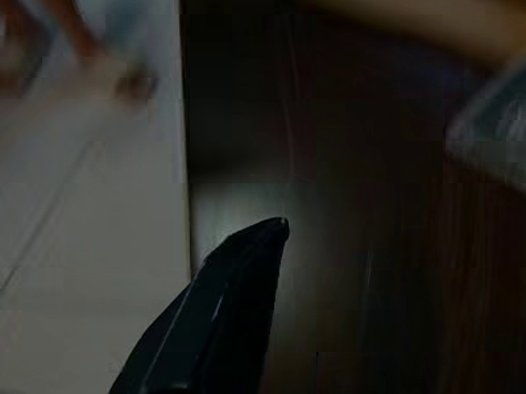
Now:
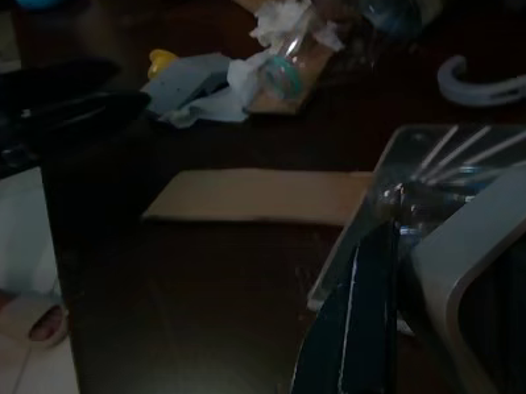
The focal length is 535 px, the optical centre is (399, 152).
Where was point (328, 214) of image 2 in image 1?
[496, 43]
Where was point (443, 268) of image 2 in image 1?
on the gripper
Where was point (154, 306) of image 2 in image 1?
[278, 85]
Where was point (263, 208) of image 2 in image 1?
[416, 15]
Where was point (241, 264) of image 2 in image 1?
[383, 69]
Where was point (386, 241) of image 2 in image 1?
on the gripper
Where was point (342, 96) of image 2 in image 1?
out of view
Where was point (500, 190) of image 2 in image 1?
on the gripper
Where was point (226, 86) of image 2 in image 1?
out of view
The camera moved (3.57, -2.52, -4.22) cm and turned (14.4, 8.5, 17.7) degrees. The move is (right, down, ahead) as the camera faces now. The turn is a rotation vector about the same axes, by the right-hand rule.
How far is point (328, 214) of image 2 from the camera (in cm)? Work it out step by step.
In image 1: (496, 43)
Lens distortion: small
Corrected for the turn = (496, 43) rotated by (-14.4, -8.5, -17.7) degrees = (399, 166)
Parallax in x = 399 − 328 = 71 px
Pixels from centre = 399 − 399 = 0 px
Depth = (focal length × move right − pixels from centre × move ahead) / parallax = (535 × 3.57 − 0 × (-4.22)) / 71 = (1909.95 − 0) / 71 = 1909.95 / 71 = 26.9 cm
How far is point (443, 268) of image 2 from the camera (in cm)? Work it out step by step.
In image 1: it moves with the camera, so can't triangulate
Depth by eye ≈ 8.5 cm
